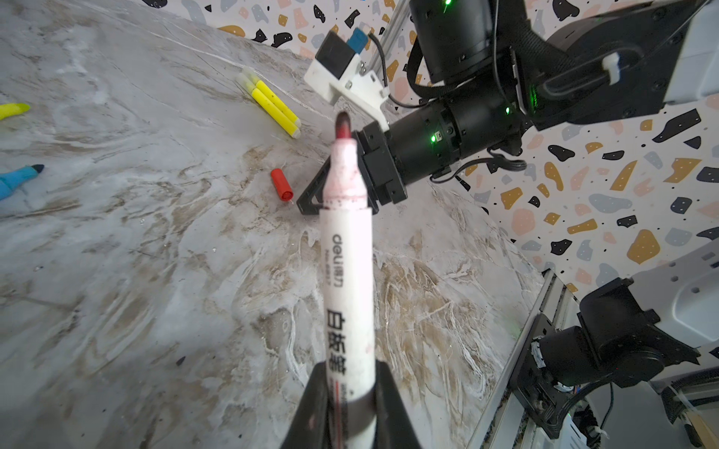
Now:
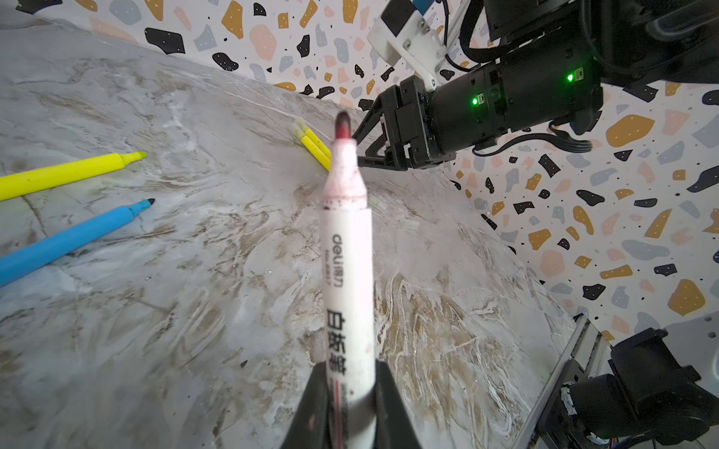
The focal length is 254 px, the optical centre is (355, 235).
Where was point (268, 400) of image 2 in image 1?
[213, 400]
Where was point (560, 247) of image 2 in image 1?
[531, 205]
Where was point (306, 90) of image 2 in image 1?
[258, 37]
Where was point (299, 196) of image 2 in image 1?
[250, 160]
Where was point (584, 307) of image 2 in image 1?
[552, 262]
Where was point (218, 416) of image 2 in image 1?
[146, 428]
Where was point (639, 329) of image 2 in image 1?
[604, 280]
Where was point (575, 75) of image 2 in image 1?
moved
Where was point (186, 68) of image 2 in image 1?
[92, 0]
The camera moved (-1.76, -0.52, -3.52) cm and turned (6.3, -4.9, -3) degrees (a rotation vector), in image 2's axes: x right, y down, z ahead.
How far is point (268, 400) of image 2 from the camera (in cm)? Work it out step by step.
In image 1: (213, 400)
Lens distortion: small, but non-square pixels can throw off triangulation
Depth ≈ 20.3 cm
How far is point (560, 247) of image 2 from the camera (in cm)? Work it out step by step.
In image 1: (531, 205)
Lens distortion: small
Without the rotation = (531, 205) rotated by (-6.3, 4.9, 3) degrees = (565, 242)
Shift in x = 565 - 560 = 5 px, too small to triangulate
Depth ≈ 61.1 cm
